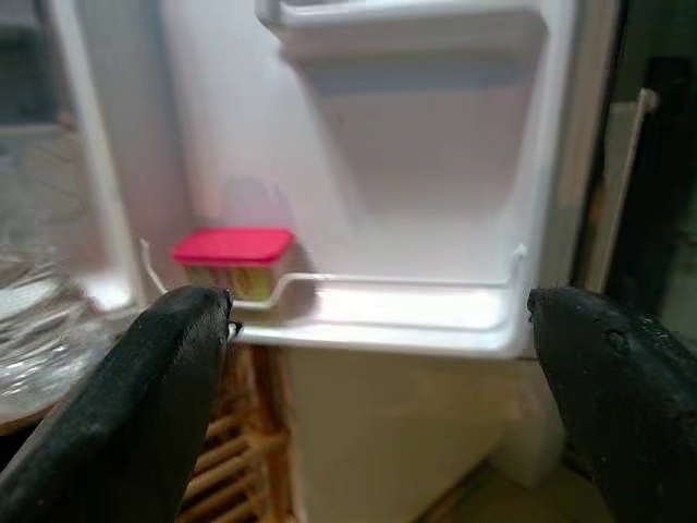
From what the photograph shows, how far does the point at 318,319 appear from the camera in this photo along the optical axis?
33.6 cm

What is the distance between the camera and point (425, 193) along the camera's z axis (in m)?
0.322

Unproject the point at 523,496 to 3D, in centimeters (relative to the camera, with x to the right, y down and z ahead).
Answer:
(35.0, 48.0, 88.9)

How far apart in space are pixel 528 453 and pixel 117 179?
901mm

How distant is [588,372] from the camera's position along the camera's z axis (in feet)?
0.258

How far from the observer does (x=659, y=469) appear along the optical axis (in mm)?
62

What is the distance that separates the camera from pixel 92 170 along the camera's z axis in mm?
346

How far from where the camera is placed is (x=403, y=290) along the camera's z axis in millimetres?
341

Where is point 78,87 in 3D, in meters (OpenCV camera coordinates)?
(-0.203, -0.129, 0.326)

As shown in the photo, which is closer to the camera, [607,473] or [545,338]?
[607,473]

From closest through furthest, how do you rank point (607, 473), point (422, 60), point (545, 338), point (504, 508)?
point (607, 473), point (545, 338), point (422, 60), point (504, 508)

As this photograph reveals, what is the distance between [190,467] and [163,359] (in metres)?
0.024

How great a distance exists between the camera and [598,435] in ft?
0.247

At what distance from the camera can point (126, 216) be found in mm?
366

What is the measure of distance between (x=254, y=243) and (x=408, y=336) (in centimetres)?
13.6

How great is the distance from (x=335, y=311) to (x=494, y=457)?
78.9cm

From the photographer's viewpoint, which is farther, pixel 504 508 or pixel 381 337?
pixel 504 508

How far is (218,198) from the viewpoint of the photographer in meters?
0.359

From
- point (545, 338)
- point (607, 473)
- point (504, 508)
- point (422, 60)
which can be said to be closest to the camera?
point (607, 473)

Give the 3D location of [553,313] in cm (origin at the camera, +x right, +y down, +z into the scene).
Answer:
(4.2, 1.1, 9.2)

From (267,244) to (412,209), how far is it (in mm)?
113

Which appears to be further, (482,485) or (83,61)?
(482,485)

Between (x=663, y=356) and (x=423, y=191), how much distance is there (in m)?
0.264
